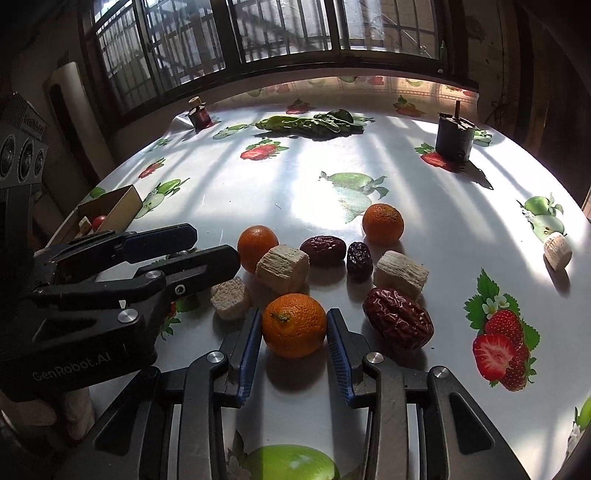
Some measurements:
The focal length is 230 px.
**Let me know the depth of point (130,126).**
1.253 meters

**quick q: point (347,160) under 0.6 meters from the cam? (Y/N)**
Y

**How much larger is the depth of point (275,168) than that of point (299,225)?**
0.076 meters

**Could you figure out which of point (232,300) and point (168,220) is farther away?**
point (168,220)

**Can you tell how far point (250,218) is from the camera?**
0.209 meters

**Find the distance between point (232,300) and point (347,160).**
0.219 meters

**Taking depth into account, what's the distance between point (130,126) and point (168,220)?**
1.830 meters

